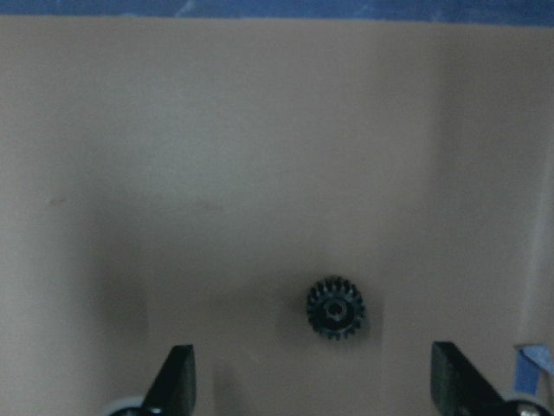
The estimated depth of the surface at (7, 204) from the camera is 6.3 inches.
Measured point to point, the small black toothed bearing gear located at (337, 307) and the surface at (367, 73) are 3.5 inches apart.
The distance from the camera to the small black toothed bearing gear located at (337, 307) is 6.3 inches.
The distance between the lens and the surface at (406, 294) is 6.3 inches.
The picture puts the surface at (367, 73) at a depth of 5.7 inches.
